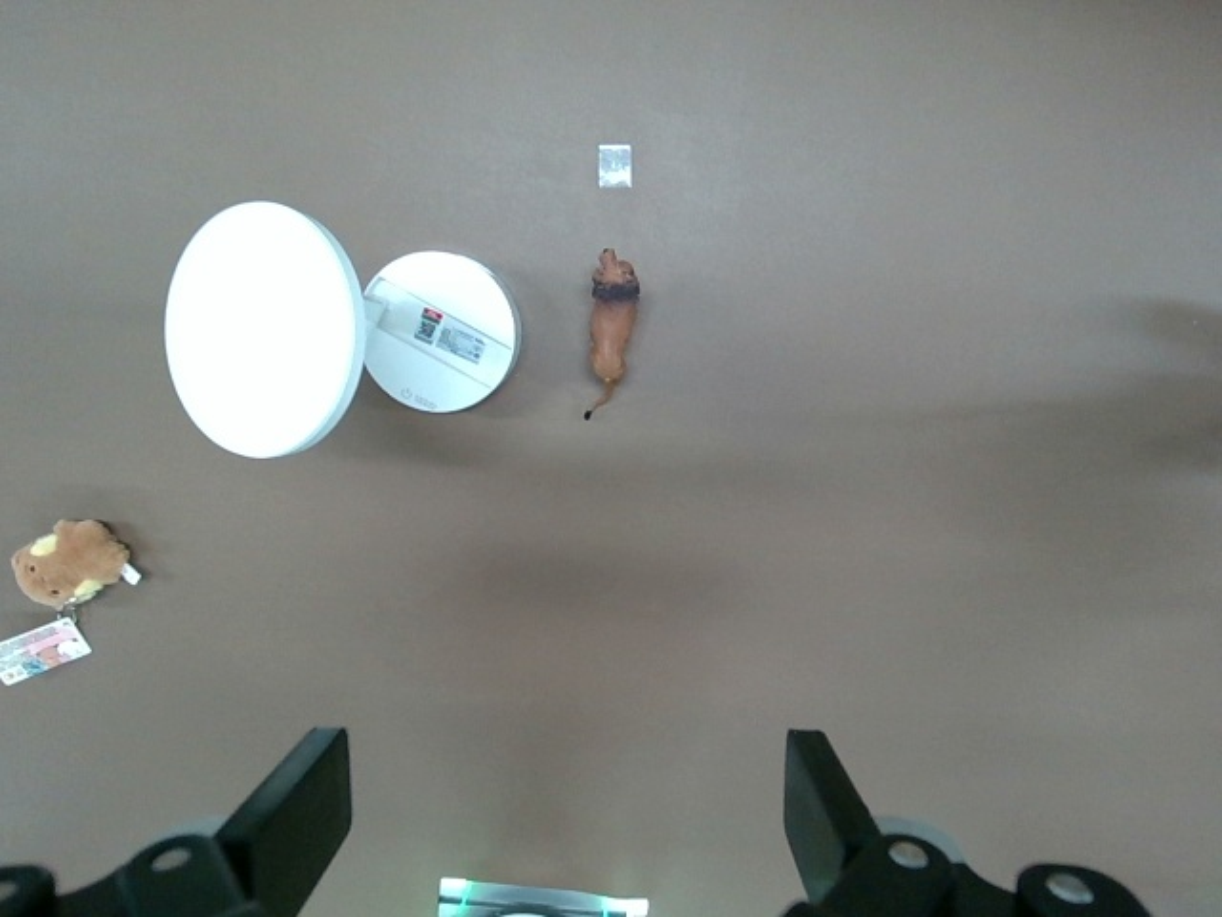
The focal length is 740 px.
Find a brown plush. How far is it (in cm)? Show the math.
Pixel: (65, 568)
Endpoints: (50, 534), (93, 595)
Apparent size = √((93 − 50)² + (595 − 534)²) = 75 px
Physical size ≈ 5.7 cm
Distance from the camera = focal length × physical size / apparent size = 740 × 5.7 / 75 = 56.2 cm
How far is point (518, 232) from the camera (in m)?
0.558
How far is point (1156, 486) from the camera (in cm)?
60.1
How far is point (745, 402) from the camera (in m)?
0.586
